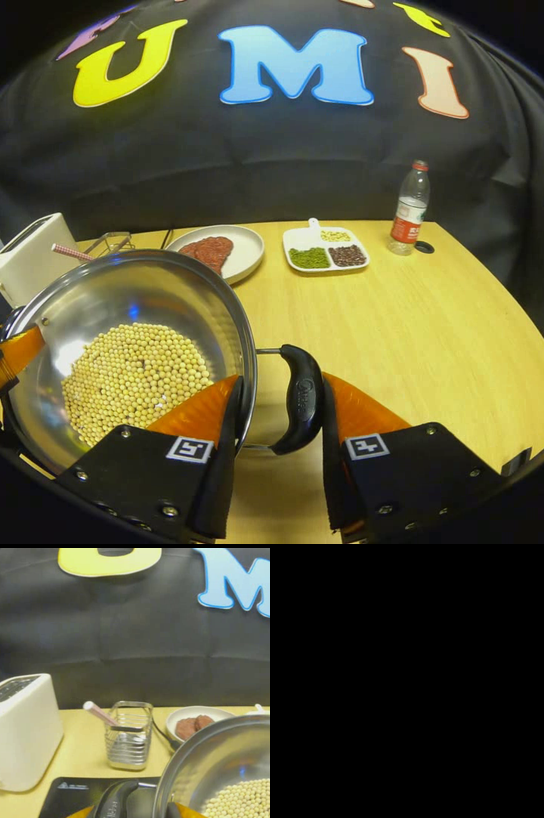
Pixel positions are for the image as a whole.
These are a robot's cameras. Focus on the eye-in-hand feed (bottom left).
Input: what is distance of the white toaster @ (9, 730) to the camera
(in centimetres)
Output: 23.9 centimetres
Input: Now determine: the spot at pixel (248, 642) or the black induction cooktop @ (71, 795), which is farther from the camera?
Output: the spot at pixel (248, 642)
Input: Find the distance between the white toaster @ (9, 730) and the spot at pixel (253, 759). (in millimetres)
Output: 336 millimetres
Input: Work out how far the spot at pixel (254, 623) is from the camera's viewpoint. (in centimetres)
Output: 53.9 centimetres
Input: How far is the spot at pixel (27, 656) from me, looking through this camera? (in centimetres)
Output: 53.3 centimetres
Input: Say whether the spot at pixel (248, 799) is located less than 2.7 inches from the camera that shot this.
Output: no
